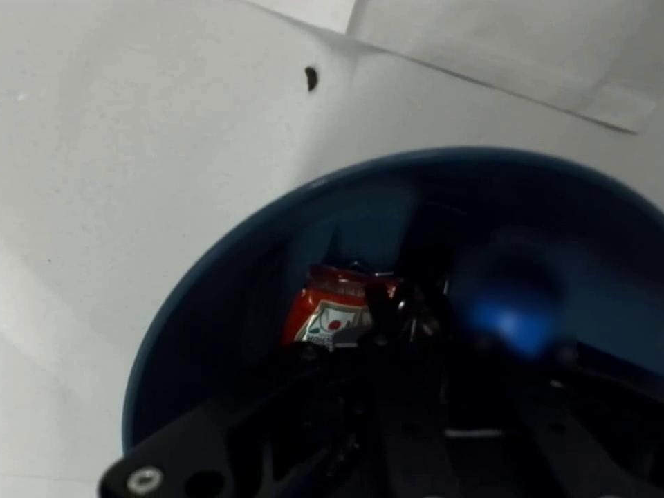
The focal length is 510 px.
Report the point-to-point distance between the surface at (135, 69) and the surface at (67, 221). Measure in centimetres.
Answer:
6 cm
what's the real distance the surface at (482, 313) to the red packet at (333, 319)
Measure in centimetres.
Answer:
5 cm
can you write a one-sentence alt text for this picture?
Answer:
a black gripper reaches into a dark blue round container holding a shiny packet, seen from above.
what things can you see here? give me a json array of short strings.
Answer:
["dark blue round container", "red packet", "blurry blue object", "black gripper", "white surface", "small dark speck", "white paper-like sheets"]
Can you see whether the surface at (161, 440) or the surface at (67, 221) is farther from the camera?
Answer:
the surface at (67, 221)
In this picture, how far from the camera is the red packet at (333, 319)? Measure in centimetres.
Answer:
17 cm
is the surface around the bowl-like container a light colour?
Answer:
yes, the surface around it is whitish.
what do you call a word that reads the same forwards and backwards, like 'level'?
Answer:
a word like that is called a palindrome.
